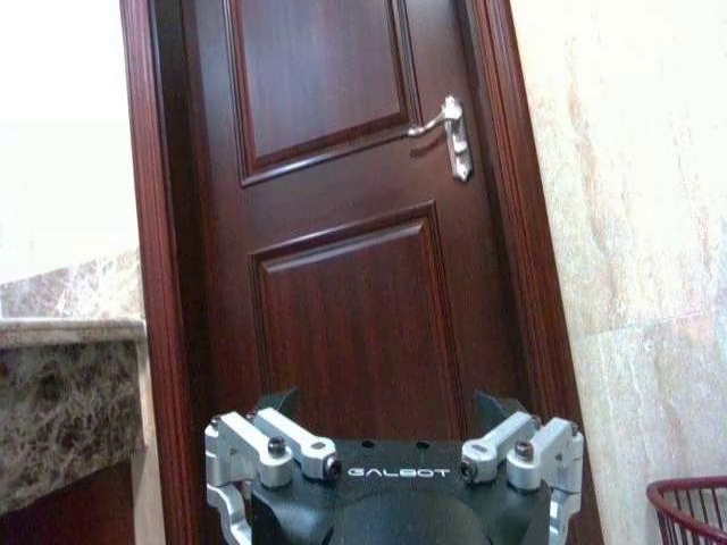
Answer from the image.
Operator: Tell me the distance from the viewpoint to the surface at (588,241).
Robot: About 68.2 cm from the camera.
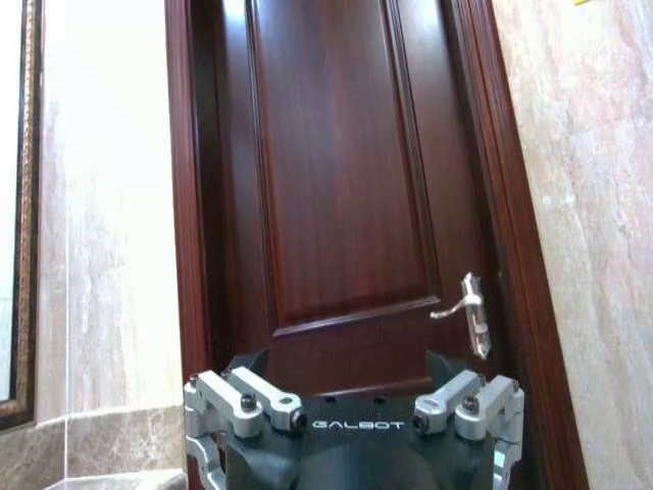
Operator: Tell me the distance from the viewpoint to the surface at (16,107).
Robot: About 93.2 cm from the camera.
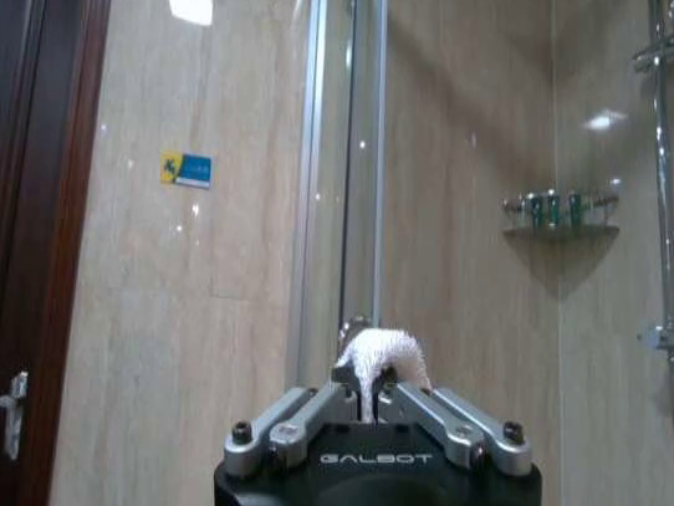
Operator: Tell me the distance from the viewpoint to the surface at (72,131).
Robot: About 99.7 cm from the camera.
